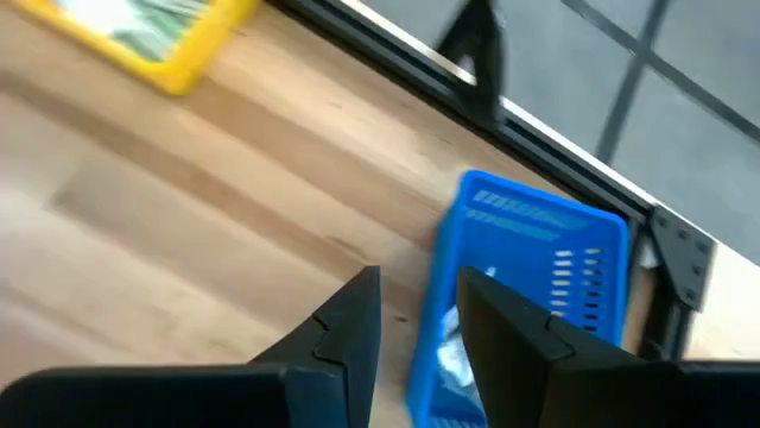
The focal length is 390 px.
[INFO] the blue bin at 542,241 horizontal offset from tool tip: right 99 mm
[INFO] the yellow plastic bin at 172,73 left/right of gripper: left
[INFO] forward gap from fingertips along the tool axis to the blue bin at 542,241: 153 mm
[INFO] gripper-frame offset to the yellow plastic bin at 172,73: left 127 mm / up 55 mm / forward 125 mm
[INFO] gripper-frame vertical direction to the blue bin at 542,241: down
